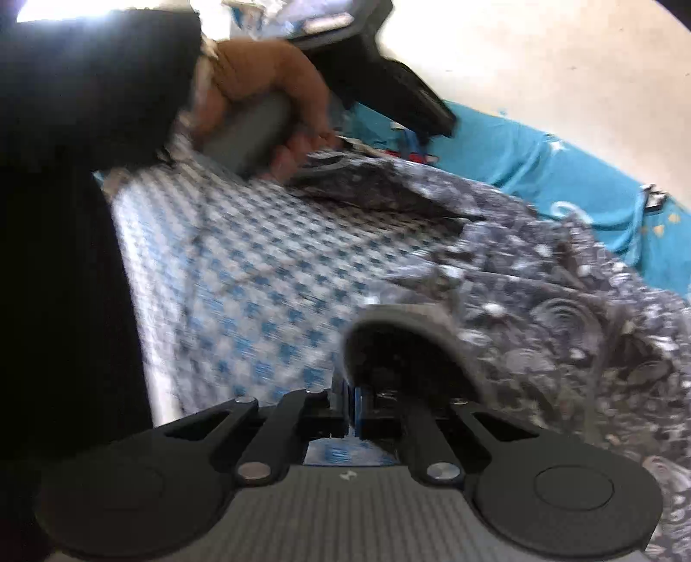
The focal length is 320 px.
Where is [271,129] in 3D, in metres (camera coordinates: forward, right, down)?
(0.170, -0.045, -0.101)

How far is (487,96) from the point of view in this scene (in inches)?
22.23

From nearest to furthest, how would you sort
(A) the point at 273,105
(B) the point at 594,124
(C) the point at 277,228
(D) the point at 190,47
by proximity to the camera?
(D) the point at 190,47 < (A) the point at 273,105 < (C) the point at 277,228 < (B) the point at 594,124

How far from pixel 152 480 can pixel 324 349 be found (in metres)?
0.162

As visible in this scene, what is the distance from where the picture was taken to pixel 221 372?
19.8 centimetres

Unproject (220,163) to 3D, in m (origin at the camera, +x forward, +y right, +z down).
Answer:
(0.159, -0.071, -0.076)

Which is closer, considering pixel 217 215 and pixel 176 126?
pixel 176 126

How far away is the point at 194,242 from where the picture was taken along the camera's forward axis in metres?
0.285

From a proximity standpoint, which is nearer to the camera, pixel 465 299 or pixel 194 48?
pixel 194 48

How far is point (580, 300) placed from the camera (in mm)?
225

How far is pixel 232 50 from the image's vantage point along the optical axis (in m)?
0.125

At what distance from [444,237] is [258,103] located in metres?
0.257

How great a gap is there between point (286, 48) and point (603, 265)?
40.4 cm

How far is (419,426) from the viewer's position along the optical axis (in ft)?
0.243

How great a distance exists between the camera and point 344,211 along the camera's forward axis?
1.223 feet

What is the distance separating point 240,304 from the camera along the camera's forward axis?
8.96 inches

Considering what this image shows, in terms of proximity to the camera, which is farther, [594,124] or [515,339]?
[594,124]

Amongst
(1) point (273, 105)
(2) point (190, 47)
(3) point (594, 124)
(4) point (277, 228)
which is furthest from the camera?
(3) point (594, 124)

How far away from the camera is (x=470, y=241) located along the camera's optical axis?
303 millimetres

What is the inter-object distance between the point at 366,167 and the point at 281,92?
239 millimetres

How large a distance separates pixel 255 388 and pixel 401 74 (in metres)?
0.237

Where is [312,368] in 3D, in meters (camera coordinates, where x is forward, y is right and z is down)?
(0.195, -0.021, 0.042)

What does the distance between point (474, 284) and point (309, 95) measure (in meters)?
0.188
